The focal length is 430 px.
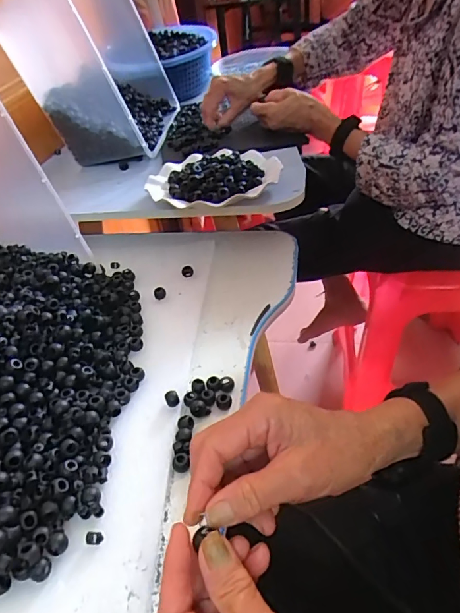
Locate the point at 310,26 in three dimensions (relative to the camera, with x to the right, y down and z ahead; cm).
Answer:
(34.7, -121.4, 187.9)

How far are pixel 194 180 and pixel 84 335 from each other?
25.3 centimetres

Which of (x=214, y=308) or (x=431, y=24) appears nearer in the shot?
(x=214, y=308)

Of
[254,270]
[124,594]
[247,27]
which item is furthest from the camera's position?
[247,27]

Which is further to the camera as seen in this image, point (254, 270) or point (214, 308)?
point (254, 270)

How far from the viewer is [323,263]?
0.806 m

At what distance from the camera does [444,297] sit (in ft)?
2.650

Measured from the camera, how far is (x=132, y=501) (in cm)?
35.3

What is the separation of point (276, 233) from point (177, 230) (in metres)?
0.159

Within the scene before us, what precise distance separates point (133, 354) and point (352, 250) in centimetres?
46.6

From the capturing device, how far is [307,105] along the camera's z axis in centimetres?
69.8

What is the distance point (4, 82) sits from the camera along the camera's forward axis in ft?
2.376

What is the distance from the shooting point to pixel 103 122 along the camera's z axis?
0.716 m

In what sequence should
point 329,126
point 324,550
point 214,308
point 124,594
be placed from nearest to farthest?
1. point 124,594
2. point 324,550
3. point 214,308
4. point 329,126

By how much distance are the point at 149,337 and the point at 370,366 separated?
575mm

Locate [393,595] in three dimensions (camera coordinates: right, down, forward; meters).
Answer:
(0.138, 0.245, 0.368)

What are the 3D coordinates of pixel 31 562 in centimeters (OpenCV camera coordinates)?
(-14.2, 18.3, 31.1)

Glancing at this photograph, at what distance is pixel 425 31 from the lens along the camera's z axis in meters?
0.612

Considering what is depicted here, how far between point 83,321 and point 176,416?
15.8 cm

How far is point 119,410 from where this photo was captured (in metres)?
0.419

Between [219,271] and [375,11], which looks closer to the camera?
[219,271]

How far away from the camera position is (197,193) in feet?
1.873

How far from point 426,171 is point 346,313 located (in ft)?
1.621
